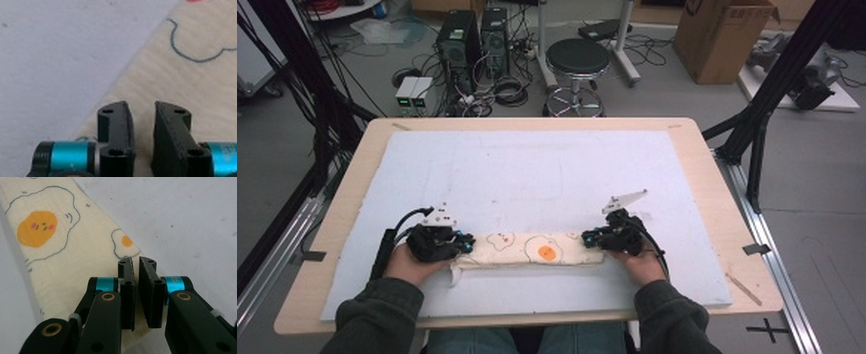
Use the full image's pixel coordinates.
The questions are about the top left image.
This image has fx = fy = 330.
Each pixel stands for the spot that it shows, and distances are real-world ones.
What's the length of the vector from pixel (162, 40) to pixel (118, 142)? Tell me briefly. Around 0.065 metres, point to point.
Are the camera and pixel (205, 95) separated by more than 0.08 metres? Yes.
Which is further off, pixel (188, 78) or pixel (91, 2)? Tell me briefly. It would be pixel (91, 2).
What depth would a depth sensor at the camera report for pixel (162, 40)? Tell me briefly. It's roughly 0.134 metres from the lens.
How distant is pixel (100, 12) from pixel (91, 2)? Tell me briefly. Looks like 0.008 metres.
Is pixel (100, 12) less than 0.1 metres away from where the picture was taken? No.
